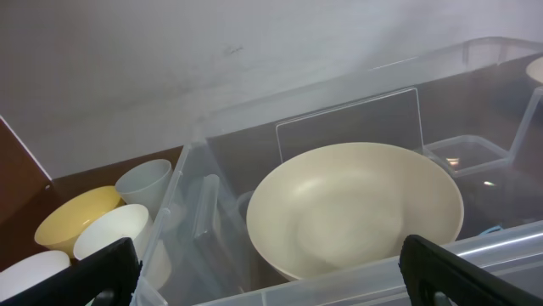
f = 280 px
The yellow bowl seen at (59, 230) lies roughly eighteen inches from the fingertips.
